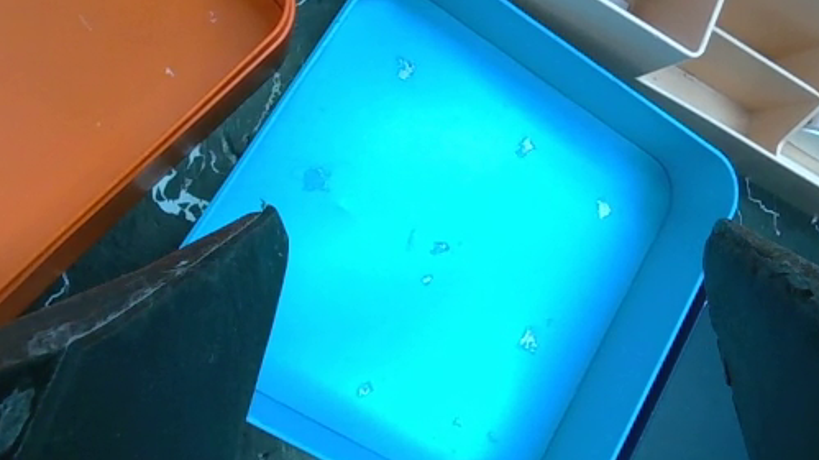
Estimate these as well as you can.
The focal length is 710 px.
Query: Trimming one side off the image so that the orange tray near [54, 4] stays in, which side goes, the right or left?
Result: Right.
Query: If the hand sits mid-frame, which side of it, right or left, has more room to spare because of the orange tray near [54, 4]?
Result: Right.
